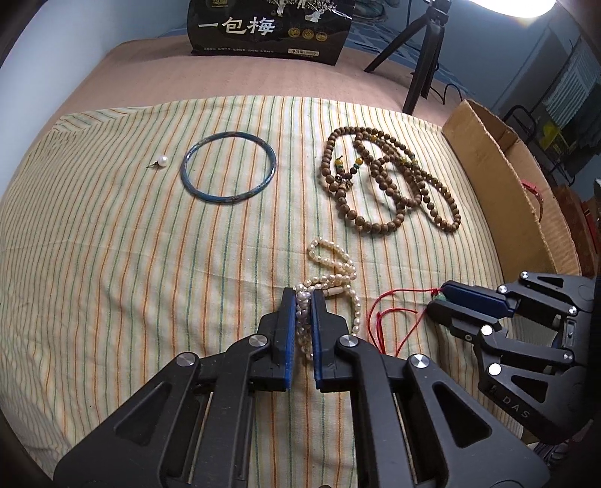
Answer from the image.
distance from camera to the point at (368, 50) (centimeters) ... 41.5
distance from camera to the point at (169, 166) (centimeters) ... 14.6
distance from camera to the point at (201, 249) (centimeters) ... 12.6
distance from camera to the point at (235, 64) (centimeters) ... 23.9
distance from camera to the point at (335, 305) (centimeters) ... 12.7
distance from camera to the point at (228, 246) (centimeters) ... 13.1
